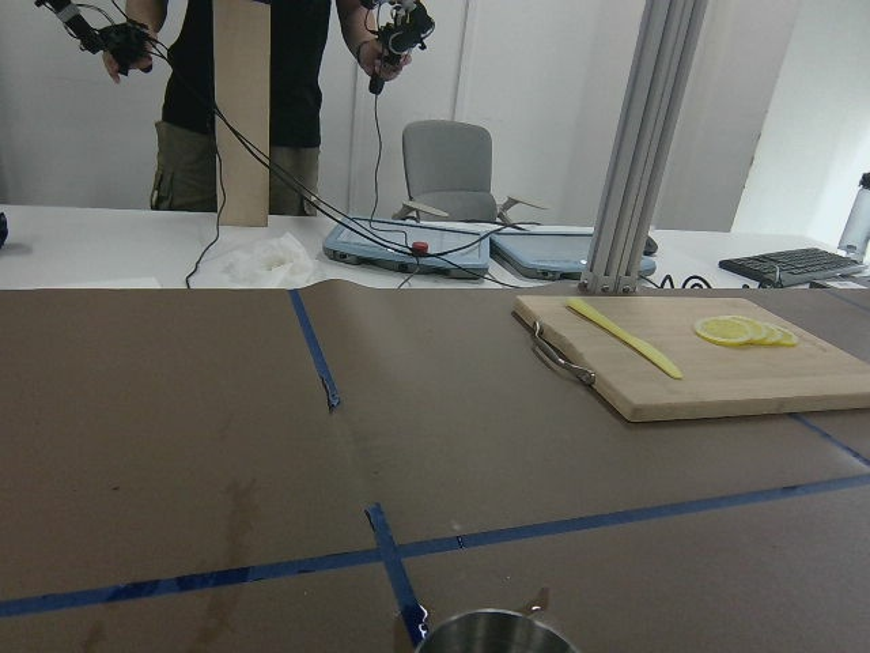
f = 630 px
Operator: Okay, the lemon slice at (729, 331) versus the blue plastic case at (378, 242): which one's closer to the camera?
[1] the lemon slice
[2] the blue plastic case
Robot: [1] the lemon slice
